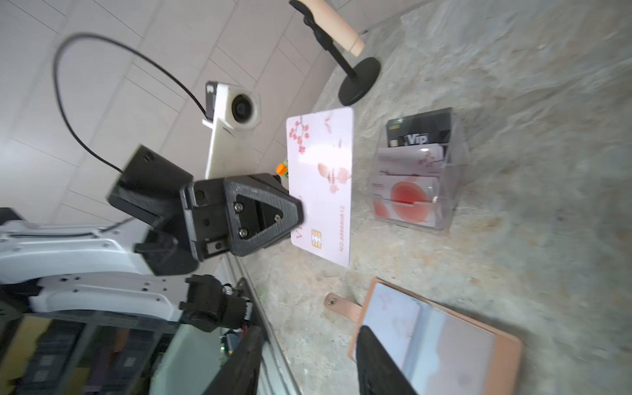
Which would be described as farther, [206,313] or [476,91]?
[206,313]

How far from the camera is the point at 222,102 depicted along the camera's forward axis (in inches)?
7.69

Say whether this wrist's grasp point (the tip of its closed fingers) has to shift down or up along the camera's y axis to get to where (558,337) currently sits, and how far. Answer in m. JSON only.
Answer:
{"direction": "down", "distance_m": 0.043}

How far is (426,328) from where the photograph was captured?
240mm

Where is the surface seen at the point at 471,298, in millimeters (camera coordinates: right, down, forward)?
(168, 84, 226)

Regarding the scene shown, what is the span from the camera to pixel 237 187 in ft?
0.634

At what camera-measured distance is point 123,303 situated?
0.364 metres

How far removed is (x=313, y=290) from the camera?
1.295ft

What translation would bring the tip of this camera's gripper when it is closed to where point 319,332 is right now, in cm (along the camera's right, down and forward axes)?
(2.0, 13.0, 25.4)

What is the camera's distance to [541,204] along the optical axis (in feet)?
0.696

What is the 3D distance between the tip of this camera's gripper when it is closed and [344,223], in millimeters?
67

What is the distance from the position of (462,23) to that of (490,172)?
0.290 m

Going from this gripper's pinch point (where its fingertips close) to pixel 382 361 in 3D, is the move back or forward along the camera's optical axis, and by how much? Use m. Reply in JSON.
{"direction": "back", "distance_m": 0.023}

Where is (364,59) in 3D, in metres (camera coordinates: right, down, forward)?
(0.147, -0.353, 0.559)

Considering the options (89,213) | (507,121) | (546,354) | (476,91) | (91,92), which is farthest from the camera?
(89,213)

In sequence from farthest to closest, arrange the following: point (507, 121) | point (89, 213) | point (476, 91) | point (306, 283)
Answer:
1. point (89, 213)
2. point (306, 283)
3. point (476, 91)
4. point (507, 121)

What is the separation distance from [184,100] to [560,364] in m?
0.796

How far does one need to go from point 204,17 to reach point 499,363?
826mm

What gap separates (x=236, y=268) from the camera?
662mm

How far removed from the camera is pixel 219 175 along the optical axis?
21.8cm

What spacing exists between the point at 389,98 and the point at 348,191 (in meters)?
0.391

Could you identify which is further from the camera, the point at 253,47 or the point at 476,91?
the point at 253,47

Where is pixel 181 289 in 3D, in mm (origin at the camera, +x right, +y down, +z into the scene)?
(-242, 144, 431)

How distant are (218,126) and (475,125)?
12.44 inches

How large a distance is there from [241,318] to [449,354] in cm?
40.0

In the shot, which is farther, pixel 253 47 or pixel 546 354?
pixel 253 47

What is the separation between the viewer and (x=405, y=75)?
17.10 inches
